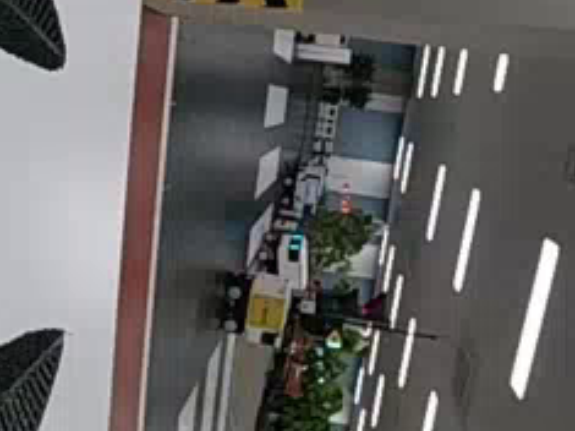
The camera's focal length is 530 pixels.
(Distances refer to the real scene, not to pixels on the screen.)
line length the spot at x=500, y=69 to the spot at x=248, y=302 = 12.8 feet
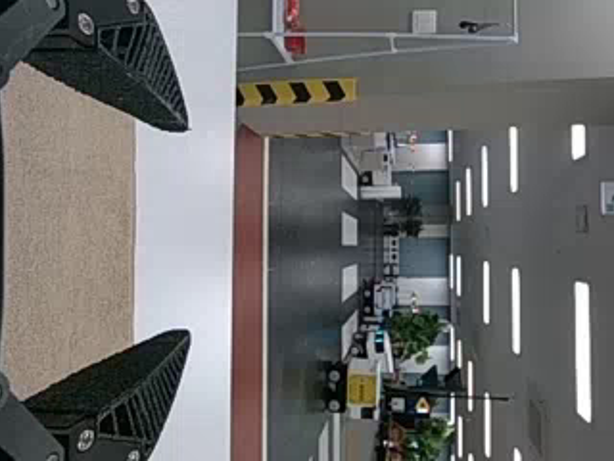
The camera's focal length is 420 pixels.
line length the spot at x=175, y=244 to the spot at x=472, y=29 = 6.9 feet
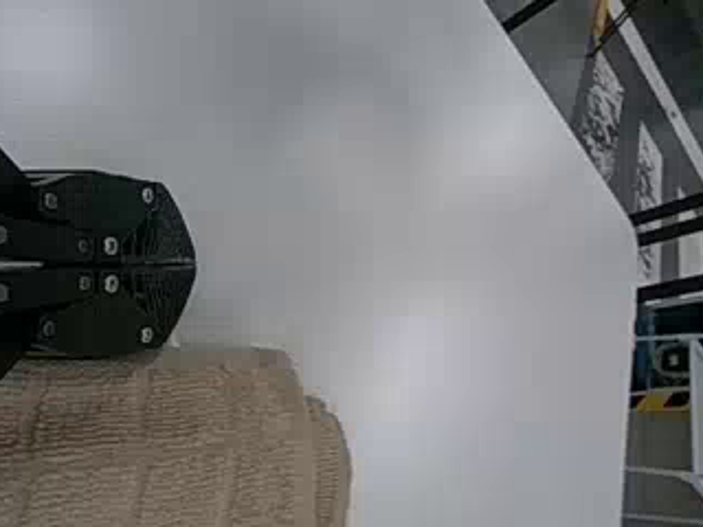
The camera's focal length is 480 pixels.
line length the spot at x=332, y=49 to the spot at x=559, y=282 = 1.0 feet
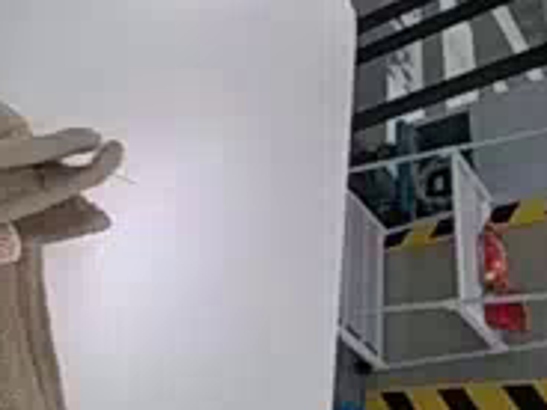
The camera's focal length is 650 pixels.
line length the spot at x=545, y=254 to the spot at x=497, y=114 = 2.0 feet
